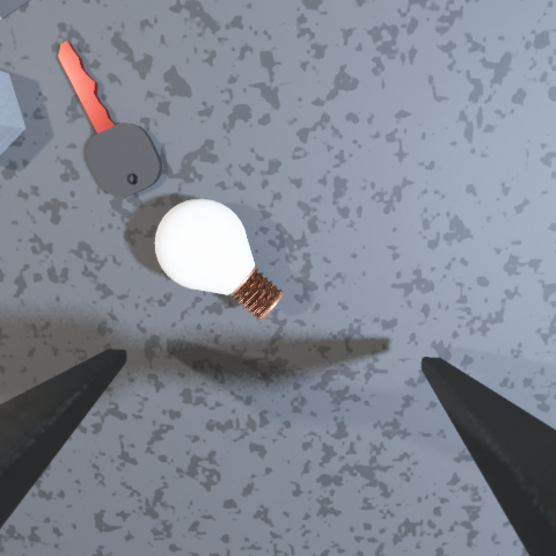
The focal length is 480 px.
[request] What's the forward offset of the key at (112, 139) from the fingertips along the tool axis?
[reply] I'd say 18 millimeters.
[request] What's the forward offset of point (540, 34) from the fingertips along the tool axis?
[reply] I'd say 19 millimeters.
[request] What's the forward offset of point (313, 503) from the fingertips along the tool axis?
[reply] I'd say 22 millimeters.
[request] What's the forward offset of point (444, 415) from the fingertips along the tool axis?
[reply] I'd say 21 millimeters.
